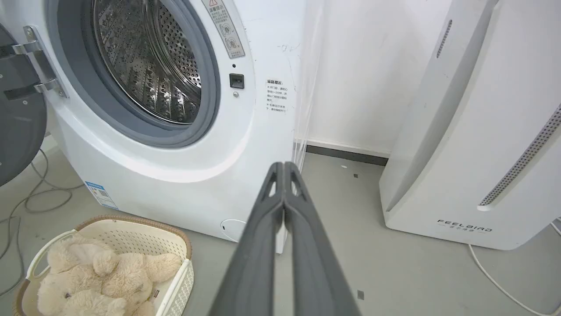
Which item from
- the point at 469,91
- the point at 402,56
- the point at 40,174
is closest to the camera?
the point at 469,91

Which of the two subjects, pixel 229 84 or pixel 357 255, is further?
pixel 357 255

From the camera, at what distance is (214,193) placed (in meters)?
0.483

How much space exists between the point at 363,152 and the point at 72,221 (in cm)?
107.3

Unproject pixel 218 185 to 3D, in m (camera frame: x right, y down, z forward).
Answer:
(-0.132, 0.063, 0.463)

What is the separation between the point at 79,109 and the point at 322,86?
711mm

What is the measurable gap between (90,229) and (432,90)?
2.865 ft

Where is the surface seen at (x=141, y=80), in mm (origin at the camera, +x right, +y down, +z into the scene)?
(-370, -203, 565)

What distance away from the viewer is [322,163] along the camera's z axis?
942mm

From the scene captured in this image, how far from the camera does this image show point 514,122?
388 millimetres

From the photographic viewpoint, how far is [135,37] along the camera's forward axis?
540mm

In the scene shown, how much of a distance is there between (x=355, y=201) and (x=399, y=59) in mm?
494

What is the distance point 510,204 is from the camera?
49.5 centimetres

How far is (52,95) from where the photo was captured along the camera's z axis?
442mm

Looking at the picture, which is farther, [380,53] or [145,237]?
[380,53]

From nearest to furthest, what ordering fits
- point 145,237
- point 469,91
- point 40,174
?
point 469,91 → point 145,237 → point 40,174

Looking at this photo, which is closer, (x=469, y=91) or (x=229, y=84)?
(x=229, y=84)

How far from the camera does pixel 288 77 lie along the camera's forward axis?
0.959ft

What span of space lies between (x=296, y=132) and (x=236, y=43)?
0.531 feet

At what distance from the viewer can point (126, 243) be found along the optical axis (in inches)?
21.77

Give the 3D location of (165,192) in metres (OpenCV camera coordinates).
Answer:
(-0.285, 0.088, 0.529)

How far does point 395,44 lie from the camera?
0.662m

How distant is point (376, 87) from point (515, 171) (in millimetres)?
445
